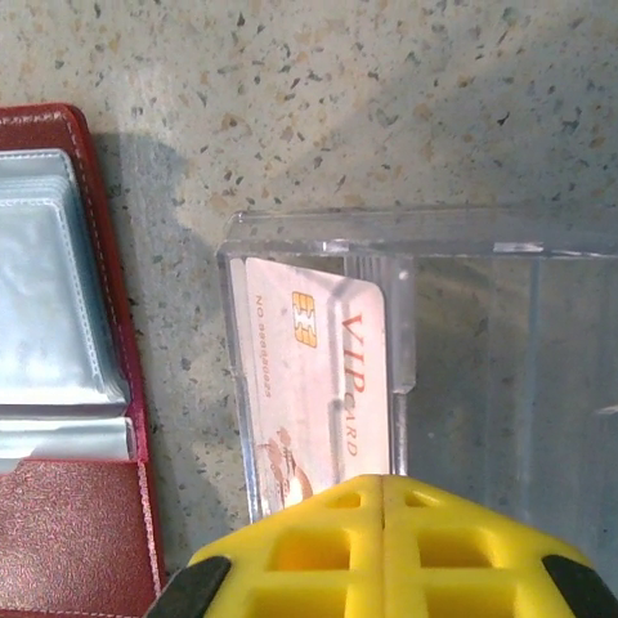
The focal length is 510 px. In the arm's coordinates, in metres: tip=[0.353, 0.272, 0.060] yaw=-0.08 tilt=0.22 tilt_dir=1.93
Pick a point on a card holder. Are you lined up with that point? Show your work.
Card holder: at (61, 541)
Spot straight below the gripper: (399, 397)
Gap right in the picture ≈ -0.108 m
Gap up in the picture ≈ -0.052 m
Picture right, in the arm's axes = (cos(yaw), sin(yaw)) = (cos(-0.08), sin(-0.08)) = (0.997, -0.080)
Picture up, in the arm's axes = (-sin(yaw), cos(yaw)) = (0.080, 0.997)
Move = gap right * picture right + gap up * picture up = -0.108 * (0.997, -0.080) + (-0.052) * (0.080, 0.997) = (-0.112, -0.043) m
New position = tip + move = (0.353, 0.272) + (-0.112, -0.043) = (0.241, 0.229) m
Distance to move = sqrt((-0.112)^2 + (-0.043)^2) = 0.120 m
Lined up (within 0.02 m)? 0.120 >= 0.02, so no
